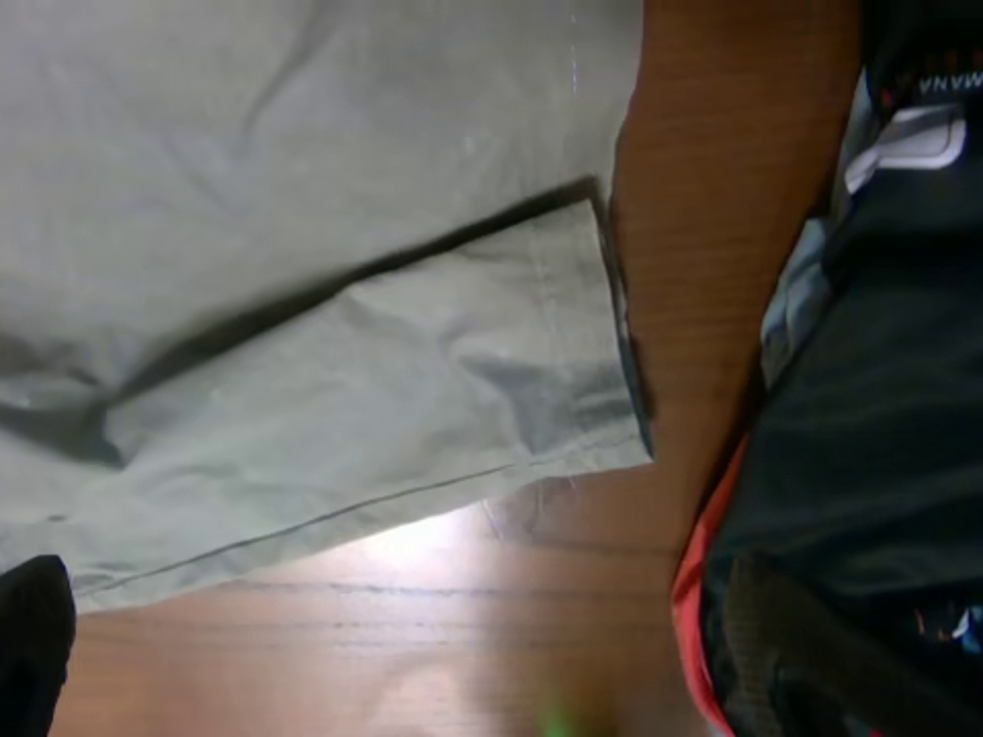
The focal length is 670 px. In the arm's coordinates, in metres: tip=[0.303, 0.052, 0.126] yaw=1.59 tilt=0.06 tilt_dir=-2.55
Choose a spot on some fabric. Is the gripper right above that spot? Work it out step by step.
Fabric: pixel (179, 324)
Where the gripper would land: (409, 319)
Offset right in the picture ≈ -0.079 m
Offset up in the picture ≈ -0.003 m
Picture right, in the arm's axes = (cos(yaw), sin(yaw)) = (cos(1.59), sin(1.59)) = (-0.019, 1.000)
Picture up, in the arm's axes = (-sin(yaw), cos(yaw)) = (-1.000, -0.019)
Move = offset right × picture right + offset up × picture up = -0.079 × (-0.019, 1.000) + (-0.003) × (-1.000, -0.019) = (0.005, -0.079) m
Target = tip + move = (0.303, 0.052) + (0.005, -0.079) = (0.308, -0.027) m
Distance to move = √(0.005² + (-0.079)²) = 0.079 m
Lined up (within 0.02 m)? 0.079 ≥ 0.02, so no
